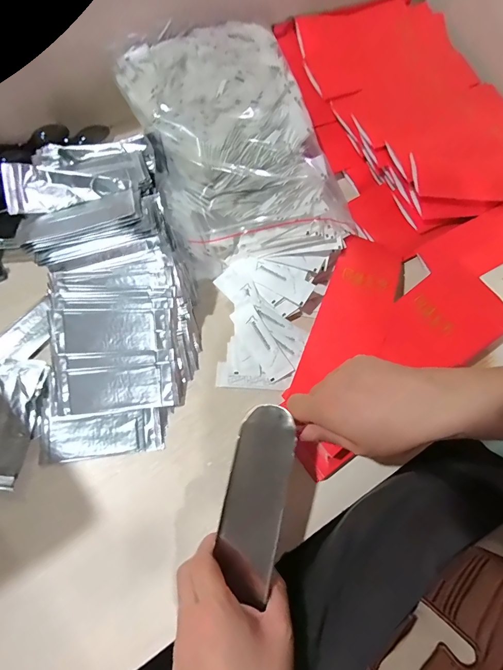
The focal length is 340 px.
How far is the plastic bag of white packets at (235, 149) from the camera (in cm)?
45.7
